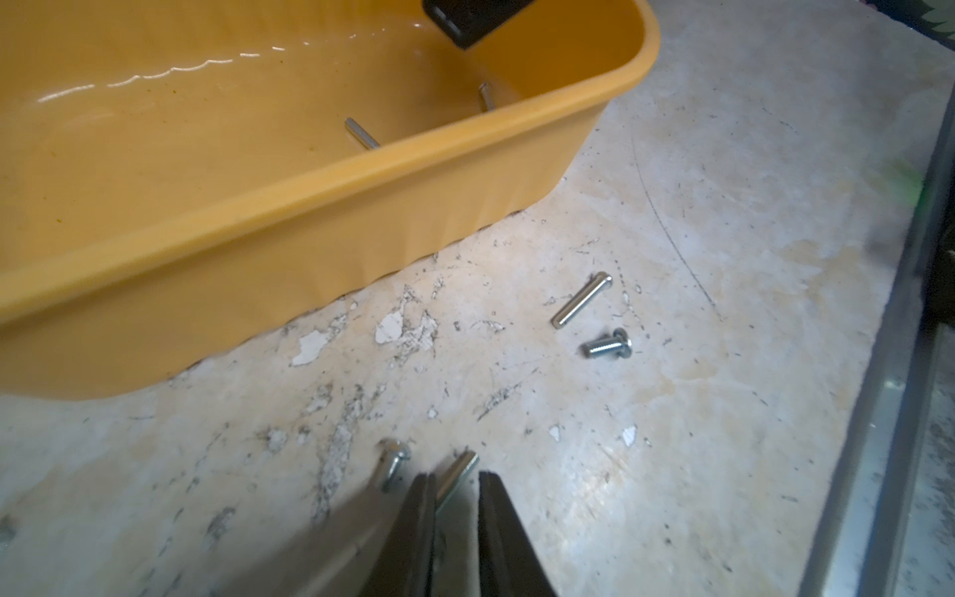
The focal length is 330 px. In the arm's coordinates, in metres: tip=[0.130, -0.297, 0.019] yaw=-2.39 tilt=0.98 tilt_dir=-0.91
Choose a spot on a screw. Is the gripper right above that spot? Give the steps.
Screw: pixel (615, 345)
Spot straight below the gripper: (458, 488)
Offset right in the image ≈ 0.063 m
Offset up in the image ≈ 0.048 m
Image right, in the arm's axes = (cos(yaw), sin(yaw)) = (cos(-2.39), sin(-2.39)) = (-0.731, -0.683)
Image up, in the arm's axes = (-sin(yaw), cos(yaw)) = (0.683, -0.731)
Move = offset right × image right + offset up × image up = 0.063 × (-0.731, -0.683) + 0.048 × (0.683, -0.731) = (-0.013, -0.078) m
Target = tip + move = (0.130, -0.297) + (-0.013, -0.078) = (0.117, -0.375) m
Length of the move = √((-0.013)² + (-0.078)²) = 0.079 m
Lined up (within 0.02 m)? 0.079 ≥ 0.02, so no
